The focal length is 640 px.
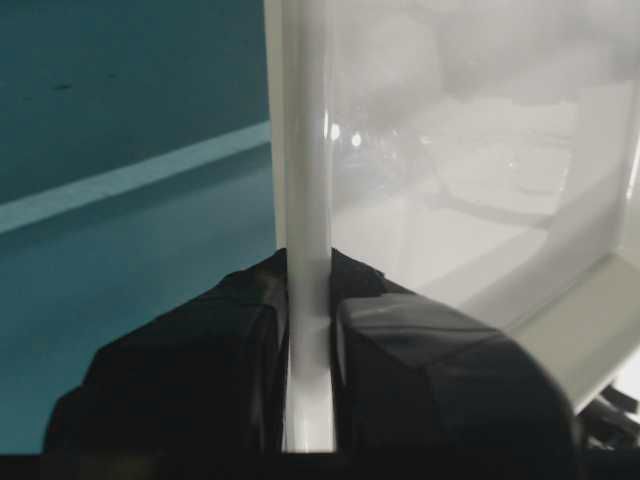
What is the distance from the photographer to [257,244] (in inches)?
13.88

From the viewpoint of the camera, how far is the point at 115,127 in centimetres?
27.8

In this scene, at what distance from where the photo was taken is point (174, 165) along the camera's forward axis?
30.3 cm

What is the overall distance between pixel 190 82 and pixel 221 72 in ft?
0.055

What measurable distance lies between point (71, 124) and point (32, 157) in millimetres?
21

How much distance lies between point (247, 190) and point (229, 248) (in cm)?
3.3

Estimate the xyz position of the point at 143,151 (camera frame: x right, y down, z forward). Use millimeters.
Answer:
(-75, -38, 290)

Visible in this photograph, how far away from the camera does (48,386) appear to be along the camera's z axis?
30.4 cm

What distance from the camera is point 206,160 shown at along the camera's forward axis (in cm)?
31.3

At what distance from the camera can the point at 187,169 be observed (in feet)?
1.011

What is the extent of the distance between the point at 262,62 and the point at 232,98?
24 millimetres

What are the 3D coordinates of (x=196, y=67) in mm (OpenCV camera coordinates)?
(-51, -77, 291)

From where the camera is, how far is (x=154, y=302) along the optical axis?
324 millimetres

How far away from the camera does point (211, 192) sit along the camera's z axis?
1.055ft

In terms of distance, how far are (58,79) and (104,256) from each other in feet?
0.278

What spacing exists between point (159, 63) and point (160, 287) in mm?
111

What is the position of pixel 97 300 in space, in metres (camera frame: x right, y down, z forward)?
(-0.101, 0.031, 0.304)

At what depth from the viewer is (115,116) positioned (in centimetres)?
27.6
